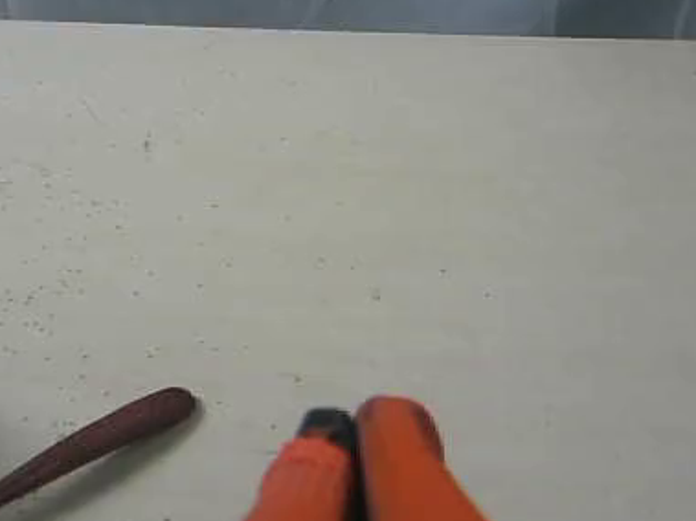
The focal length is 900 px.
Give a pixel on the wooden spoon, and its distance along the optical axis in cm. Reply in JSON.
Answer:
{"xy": [39, 470], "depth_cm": 31.9}

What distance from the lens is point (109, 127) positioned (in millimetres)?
538

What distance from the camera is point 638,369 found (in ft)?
1.288

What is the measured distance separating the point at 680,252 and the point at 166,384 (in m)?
0.268

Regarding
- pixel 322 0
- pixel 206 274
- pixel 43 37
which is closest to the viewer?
pixel 206 274

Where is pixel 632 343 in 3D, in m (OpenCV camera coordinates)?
(0.127, 0.037, 0.407)

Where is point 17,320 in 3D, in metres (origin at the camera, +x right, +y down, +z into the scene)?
(-0.144, 0.026, 0.396)

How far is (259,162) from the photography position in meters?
0.516

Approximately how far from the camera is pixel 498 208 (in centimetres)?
49.1

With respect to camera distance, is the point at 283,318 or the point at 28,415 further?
the point at 283,318

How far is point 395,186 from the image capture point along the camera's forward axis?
502 mm

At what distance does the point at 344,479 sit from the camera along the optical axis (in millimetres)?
97

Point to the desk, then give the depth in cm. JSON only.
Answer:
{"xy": [551, 215], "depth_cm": 48.7}

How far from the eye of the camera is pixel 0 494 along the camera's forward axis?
312 millimetres

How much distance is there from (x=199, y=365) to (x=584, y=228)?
0.221m

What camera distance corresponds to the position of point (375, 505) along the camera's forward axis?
3.73 inches

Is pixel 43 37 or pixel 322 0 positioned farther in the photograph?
pixel 322 0

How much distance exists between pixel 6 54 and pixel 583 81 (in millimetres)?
394

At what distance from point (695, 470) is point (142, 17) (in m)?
0.606
